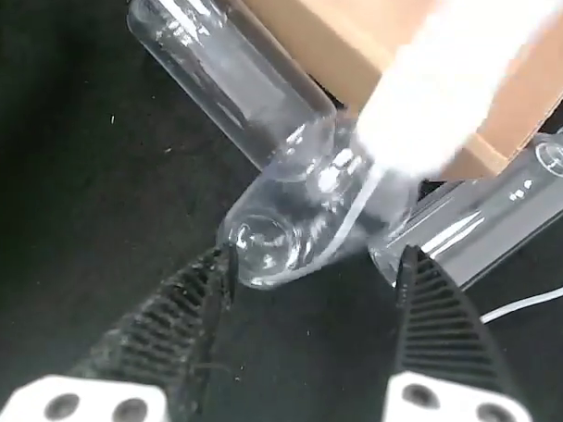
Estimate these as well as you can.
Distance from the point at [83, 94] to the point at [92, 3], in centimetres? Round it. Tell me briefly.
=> The distance of the point at [92, 3] from the point at [83, 94] is about 4 cm.
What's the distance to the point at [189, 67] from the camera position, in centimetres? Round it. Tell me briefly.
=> The point at [189, 67] sits 17 cm from the camera.
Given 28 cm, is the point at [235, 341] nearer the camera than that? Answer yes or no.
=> yes
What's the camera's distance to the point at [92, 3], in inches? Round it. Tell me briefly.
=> The point at [92, 3] appears at a camera distance of 7 in.
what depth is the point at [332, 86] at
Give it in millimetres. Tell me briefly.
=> Seen from the camera, the point at [332, 86] lies at a depth of 189 mm.
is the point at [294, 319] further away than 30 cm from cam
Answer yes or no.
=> no
